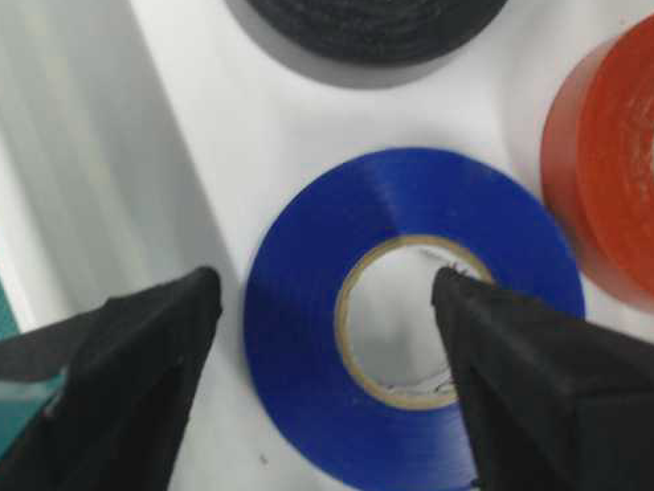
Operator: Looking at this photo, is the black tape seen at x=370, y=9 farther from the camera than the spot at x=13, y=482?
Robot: yes
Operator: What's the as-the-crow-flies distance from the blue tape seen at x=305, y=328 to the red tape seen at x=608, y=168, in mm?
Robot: It's about 74 mm.
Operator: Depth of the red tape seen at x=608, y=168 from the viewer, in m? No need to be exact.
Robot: I'd estimate 0.19 m.
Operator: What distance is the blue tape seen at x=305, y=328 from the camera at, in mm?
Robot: Depth: 188 mm.
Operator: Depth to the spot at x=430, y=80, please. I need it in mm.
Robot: I'd say 204 mm.
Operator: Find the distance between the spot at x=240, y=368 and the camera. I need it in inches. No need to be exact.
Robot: It's about 8 in away.
